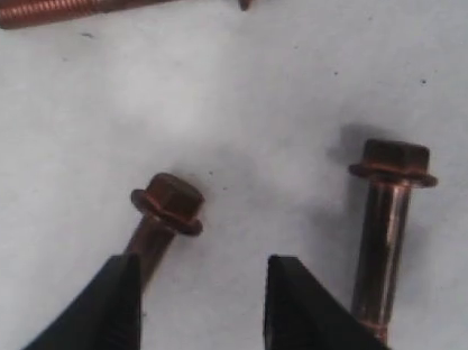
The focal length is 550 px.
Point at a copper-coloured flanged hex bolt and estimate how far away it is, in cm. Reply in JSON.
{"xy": [394, 167], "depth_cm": 13.2}
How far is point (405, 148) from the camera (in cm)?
13.3
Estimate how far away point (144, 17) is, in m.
0.148
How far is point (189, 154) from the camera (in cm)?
14.8
